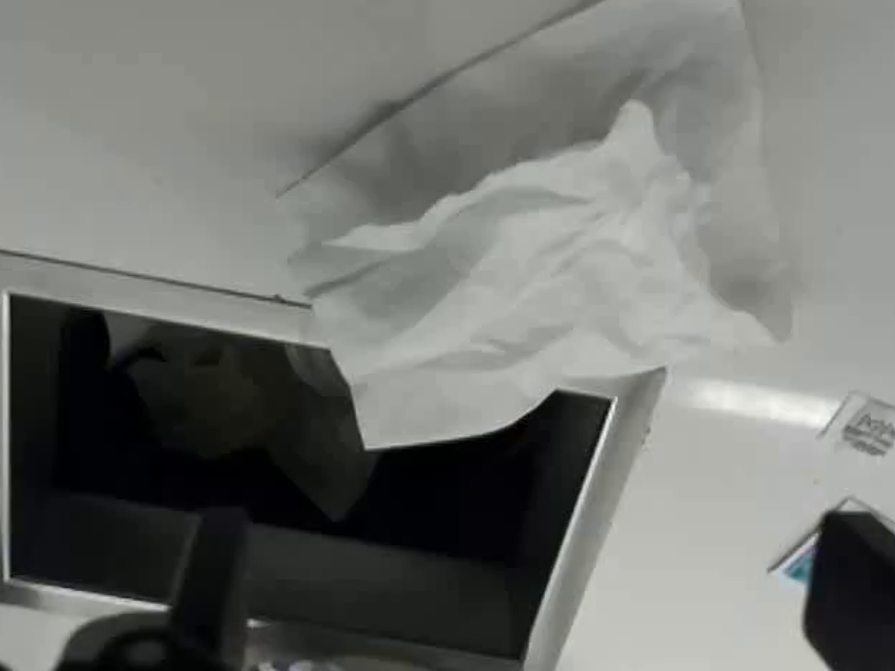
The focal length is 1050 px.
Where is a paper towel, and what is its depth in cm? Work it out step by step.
Pixel: (546, 249)
Opposite edges: (305, 287), (759, 142)
Apparent span = √((759 - 305)² + (287 - 142)²) = 477 px
Actual span ≈ 17.5 cm
Distance from the camera = focal length · actual span / apparent span = 1050 · 17.5 / 477 = 38.5 cm
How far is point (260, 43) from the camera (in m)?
0.374
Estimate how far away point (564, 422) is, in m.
0.466
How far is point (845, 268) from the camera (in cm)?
39.9
